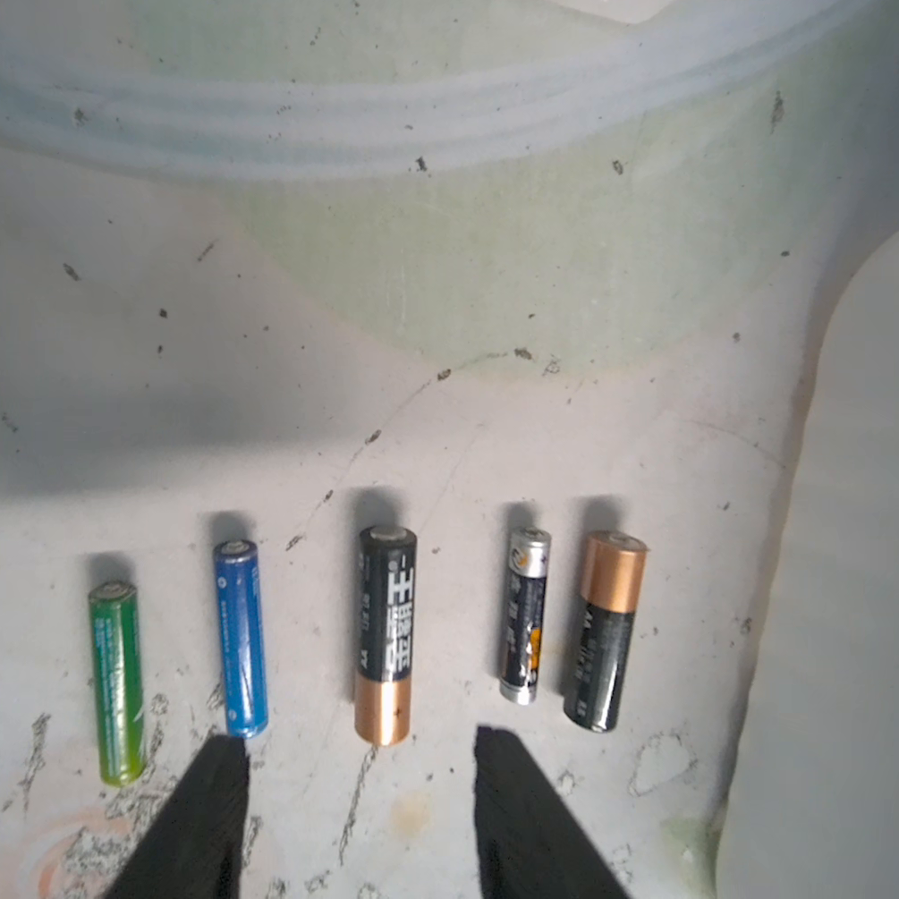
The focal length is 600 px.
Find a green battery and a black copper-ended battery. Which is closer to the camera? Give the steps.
Green battery: pixel (113, 602), depth ≈ 13.1 cm
Black copper-ended battery: pixel (614, 554), depth ≈ 15.4 cm
Comparison: 13.1 < 15.4
Answer: green battery
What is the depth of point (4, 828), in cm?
14.4
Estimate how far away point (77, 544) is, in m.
0.137
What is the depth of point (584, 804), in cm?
17.8
